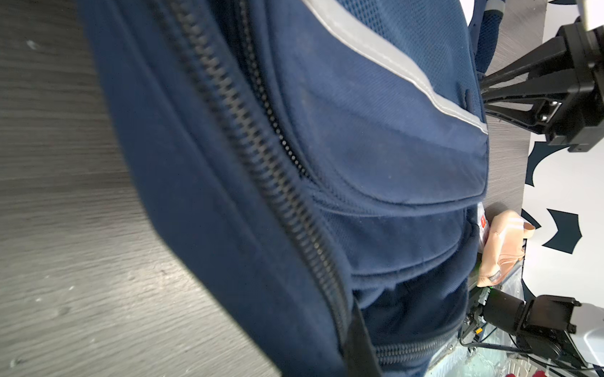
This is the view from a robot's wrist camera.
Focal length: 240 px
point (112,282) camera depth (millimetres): 144
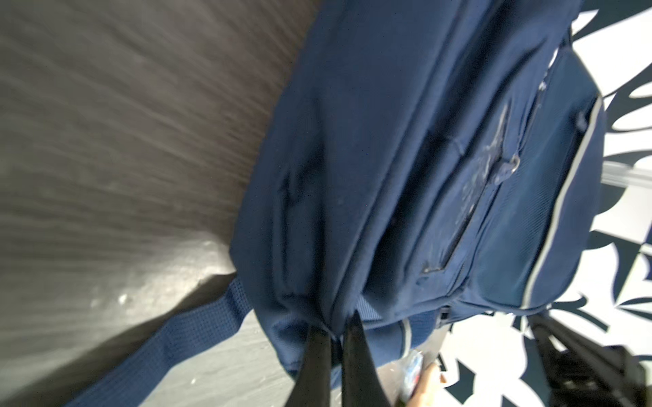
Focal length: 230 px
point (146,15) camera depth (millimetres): 60
